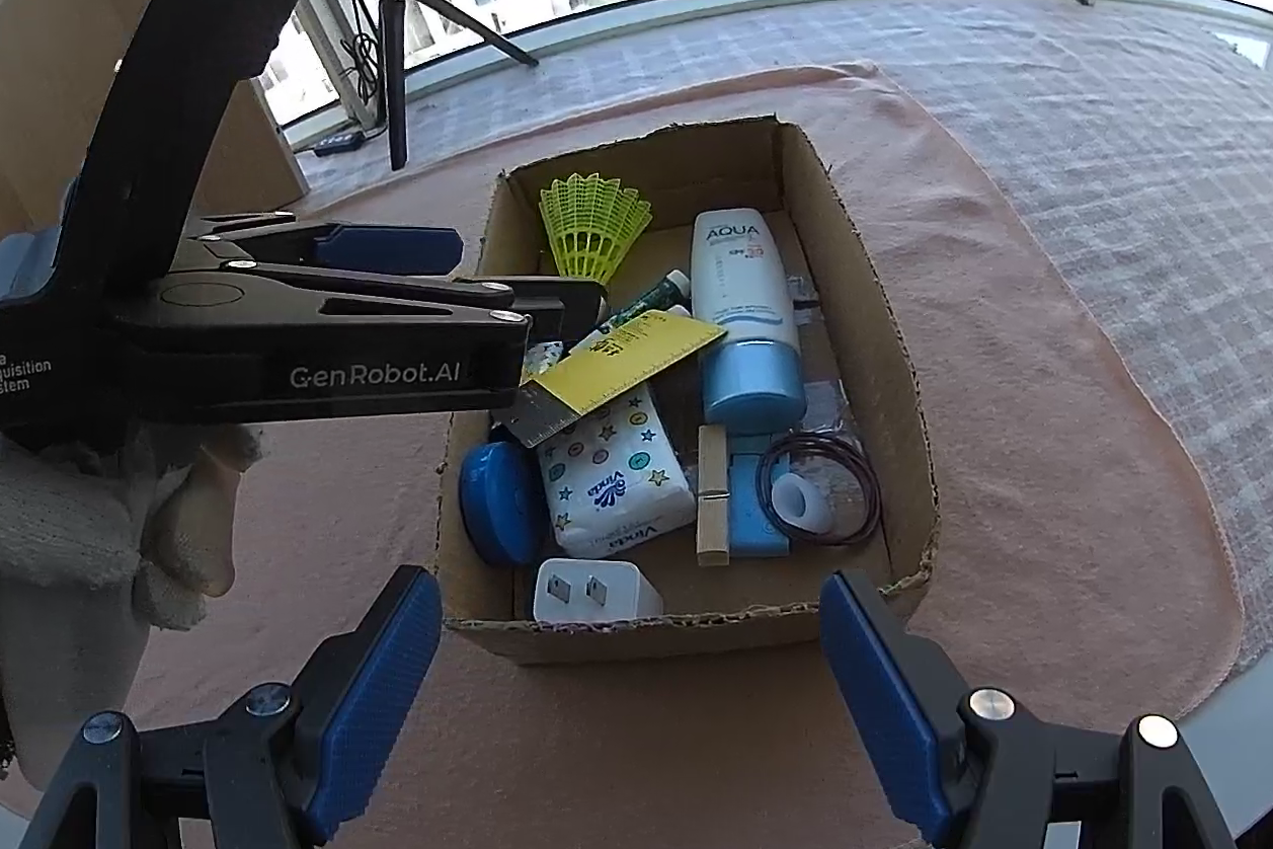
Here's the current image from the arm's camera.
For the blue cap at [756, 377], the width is 4 cm.
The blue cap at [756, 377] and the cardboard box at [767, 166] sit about 16 cm from each other.
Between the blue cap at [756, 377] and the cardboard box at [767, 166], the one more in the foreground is the blue cap.
